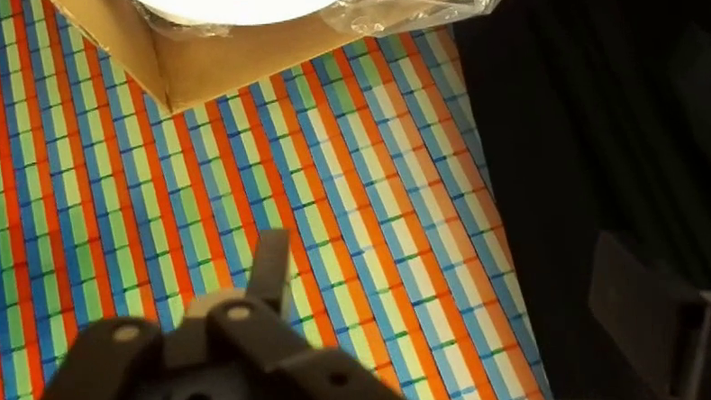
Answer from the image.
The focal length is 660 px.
* **pixel (558,349) depth estimate (centimeters):** 57
* **pixel (691,89) depth estimate (centimeters):** 49
* **depth to pixel (13,40) (centimeters):** 78
* **depth at pixel (226,25) (centimeters):** 50
* **range to pixel (214,199) (centimeters):** 69
* **camera-to-pixel (35,42) distance (centimeters):** 78
* **pixel (21,213) distance from viewpoint (centimeters):** 69
